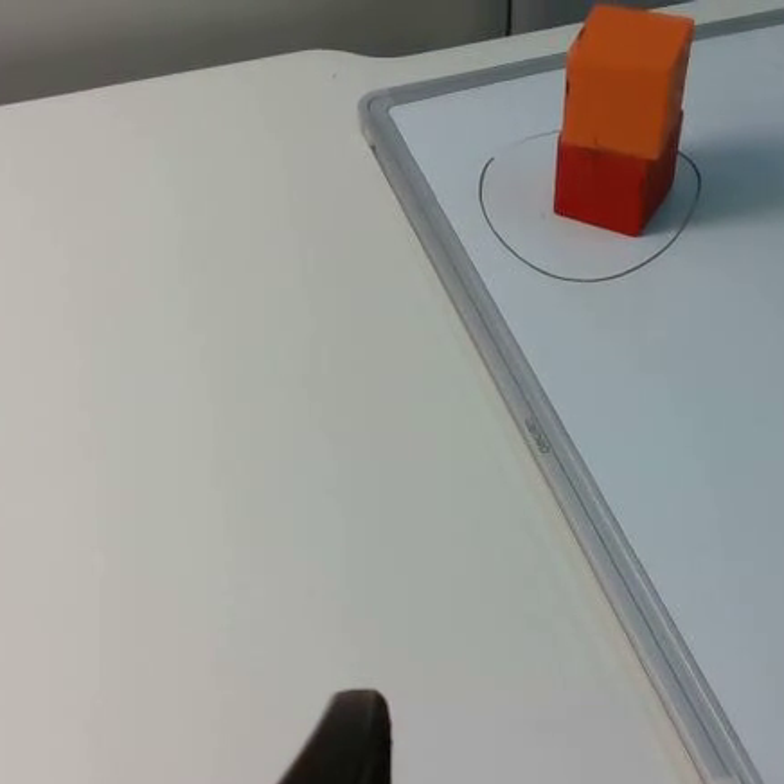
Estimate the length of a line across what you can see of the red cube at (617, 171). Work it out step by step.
Physical span ≈ 6.7 cm
Edges: (555, 165), (673, 177)
Span in the image = √((673 − 555)² + (177 − 165)²) = 119 px
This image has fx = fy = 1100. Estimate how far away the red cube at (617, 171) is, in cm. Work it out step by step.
Depth = focal length × physical span / span in the image = 1100 × 6.7 / 119 = 61.9 cm
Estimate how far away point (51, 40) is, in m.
0.74
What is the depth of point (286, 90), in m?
0.71
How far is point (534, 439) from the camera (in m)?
0.51
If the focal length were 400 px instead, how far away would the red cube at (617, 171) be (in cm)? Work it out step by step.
Depth = focal length × physical span / span in the image = 400 × 6.7 / 119 = 22.5 cm
